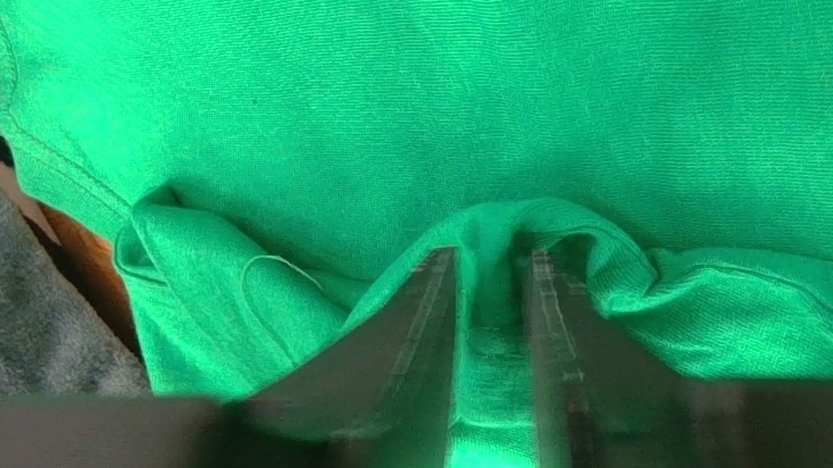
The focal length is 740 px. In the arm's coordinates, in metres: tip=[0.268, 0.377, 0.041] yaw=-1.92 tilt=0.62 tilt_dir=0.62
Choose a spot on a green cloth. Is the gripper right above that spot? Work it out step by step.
Green cloth: pixel (767, 27)
Where the gripper would land: (489, 266)
Gap right in the image ≈ 0.041 m
Gap up in the image ≈ 0.051 m
Image right, in the arm's axes = (cos(yaw), sin(yaw)) = (cos(-1.92), sin(-1.92)) = (-0.342, -0.940)
Image up, in the arm's axes = (-sin(yaw), cos(yaw)) = (0.940, -0.342)
Move = gap right * image right + gap up * image up = 0.041 * (-0.342, -0.940) + 0.051 * (0.940, -0.342) = (0.034, -0.056) m
Goal = tip + move = (0.268, 0.377) + (0.034, -0.056) = (0.302, 0.321) m
Distance to move = sqrt(0.034^2 + (-0.056)^2) = 0.066 m
Lined up (within 0.02 m)? 0.066 >= 0.02, so no
